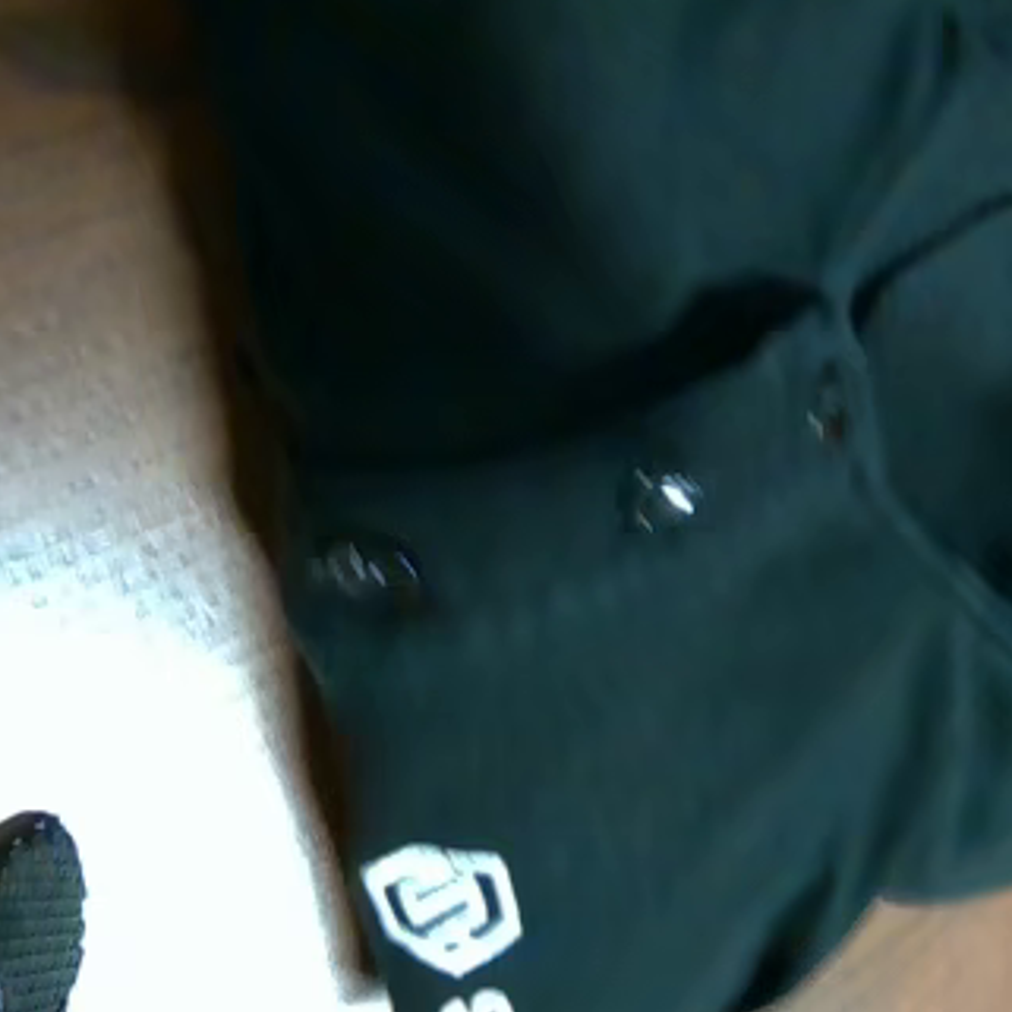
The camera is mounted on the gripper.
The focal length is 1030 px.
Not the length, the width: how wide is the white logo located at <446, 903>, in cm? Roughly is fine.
2 centimetres
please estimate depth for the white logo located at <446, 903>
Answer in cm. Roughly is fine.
15 centimetres
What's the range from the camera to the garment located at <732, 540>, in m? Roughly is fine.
0.14 metres
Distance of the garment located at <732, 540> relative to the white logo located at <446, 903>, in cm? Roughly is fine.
7 centimetres
